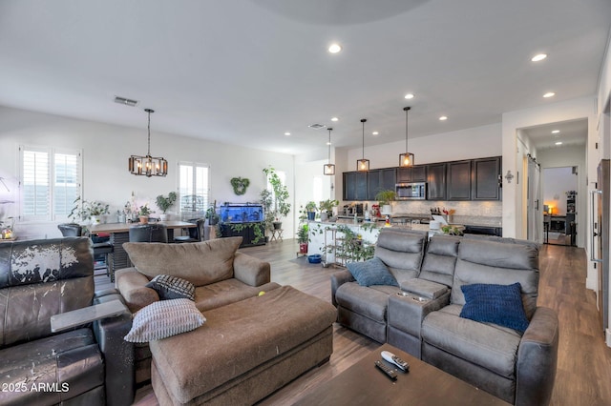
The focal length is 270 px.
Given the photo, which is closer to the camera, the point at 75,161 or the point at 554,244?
the point at 75,161

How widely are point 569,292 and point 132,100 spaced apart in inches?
296

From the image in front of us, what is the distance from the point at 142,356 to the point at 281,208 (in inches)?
287

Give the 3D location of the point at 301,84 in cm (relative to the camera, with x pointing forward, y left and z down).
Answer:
(382, 6, -168)

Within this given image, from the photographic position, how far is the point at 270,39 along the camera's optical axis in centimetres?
277

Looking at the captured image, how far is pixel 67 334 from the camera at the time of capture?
1.92 m

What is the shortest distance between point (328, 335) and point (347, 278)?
0.87 metres

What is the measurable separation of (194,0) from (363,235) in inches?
160

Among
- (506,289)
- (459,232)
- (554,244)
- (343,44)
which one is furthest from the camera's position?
(554,244)

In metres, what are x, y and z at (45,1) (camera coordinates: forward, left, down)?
(2.24, 2.16, -1.67)

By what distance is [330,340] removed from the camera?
2.31 meters

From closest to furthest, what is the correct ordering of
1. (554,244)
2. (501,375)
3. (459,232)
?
1. (501,375)
2. (459,232)
3. (554,244)

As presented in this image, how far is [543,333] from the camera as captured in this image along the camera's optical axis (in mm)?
1745

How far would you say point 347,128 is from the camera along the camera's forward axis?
6156 millimetres

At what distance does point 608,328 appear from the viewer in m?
2.62

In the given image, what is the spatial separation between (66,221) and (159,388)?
18.2 ft

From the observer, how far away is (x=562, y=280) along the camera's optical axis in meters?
4.62

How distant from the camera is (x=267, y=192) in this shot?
8836 millimetres

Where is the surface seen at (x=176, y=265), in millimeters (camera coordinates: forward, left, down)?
(2797, 1338, 647)

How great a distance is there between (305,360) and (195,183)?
6.29 metres

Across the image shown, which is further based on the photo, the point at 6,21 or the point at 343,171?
the point at 343,171

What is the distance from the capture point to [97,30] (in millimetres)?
2596
